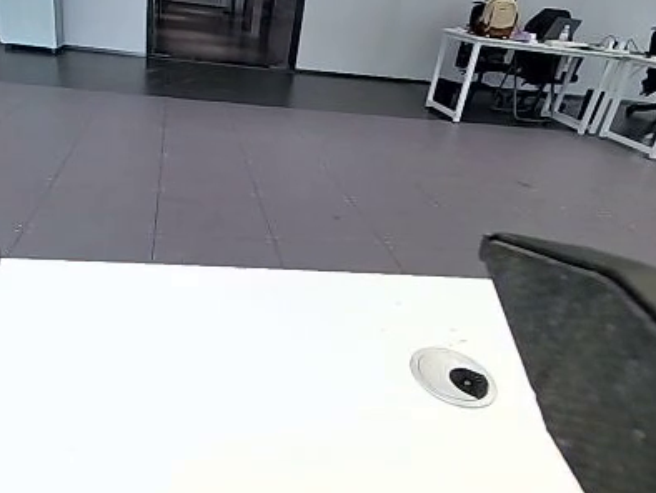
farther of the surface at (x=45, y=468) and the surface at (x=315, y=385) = The surface at (x=315, y=385).
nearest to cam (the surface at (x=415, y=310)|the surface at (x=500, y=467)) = The surface at (x=500, y=467).
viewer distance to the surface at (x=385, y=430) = 0.338 m.
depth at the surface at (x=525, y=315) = 0.087 m.
